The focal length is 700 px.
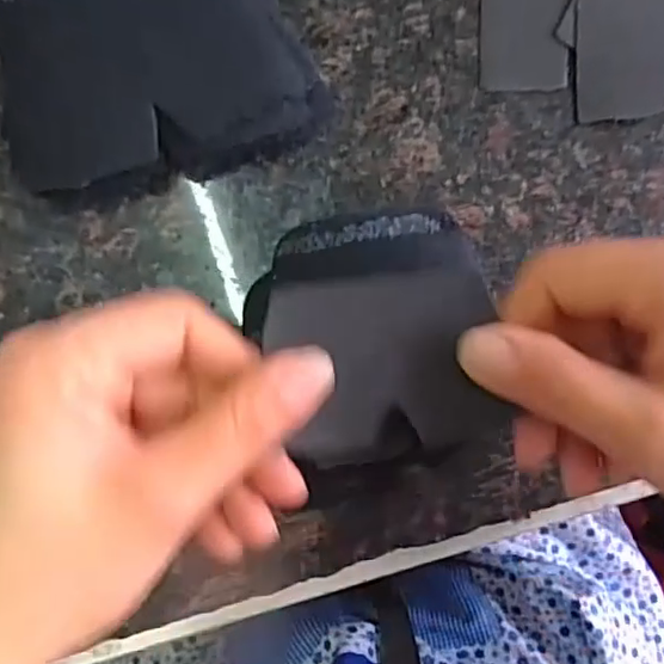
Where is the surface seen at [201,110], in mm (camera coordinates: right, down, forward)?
(-46, -80, 272)

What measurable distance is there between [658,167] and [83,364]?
0.252 meters

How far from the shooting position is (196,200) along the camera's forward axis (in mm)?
297

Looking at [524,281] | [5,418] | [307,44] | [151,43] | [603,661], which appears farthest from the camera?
[603,661]

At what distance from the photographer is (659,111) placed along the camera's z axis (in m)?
0.303

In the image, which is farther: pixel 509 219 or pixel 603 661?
pixel 603 661

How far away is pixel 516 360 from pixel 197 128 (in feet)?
0.488

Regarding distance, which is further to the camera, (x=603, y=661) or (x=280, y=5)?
(x=603, y=661)

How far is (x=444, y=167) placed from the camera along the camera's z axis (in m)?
0.301

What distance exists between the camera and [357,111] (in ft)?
0.985

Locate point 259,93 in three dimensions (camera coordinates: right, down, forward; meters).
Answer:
(-0.026, -0.087, 0.275)

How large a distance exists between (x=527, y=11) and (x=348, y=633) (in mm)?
313

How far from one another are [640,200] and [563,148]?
0.042 metres

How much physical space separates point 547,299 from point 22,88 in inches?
7.93

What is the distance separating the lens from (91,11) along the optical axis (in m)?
0.270

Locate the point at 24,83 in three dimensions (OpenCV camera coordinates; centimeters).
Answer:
(-10.8, -8.7, 27.4)

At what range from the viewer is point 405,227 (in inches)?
10.63

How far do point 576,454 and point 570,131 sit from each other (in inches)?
5.91

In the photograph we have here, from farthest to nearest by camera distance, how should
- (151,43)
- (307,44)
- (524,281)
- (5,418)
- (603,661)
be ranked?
(603,661) → (307,44) → (151,43) → (524,281) → (5,418)

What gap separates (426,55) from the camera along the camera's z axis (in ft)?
0.991

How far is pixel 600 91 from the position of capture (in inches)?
11.89

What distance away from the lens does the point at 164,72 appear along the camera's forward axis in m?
0.271

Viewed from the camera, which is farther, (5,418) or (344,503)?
(344,503)
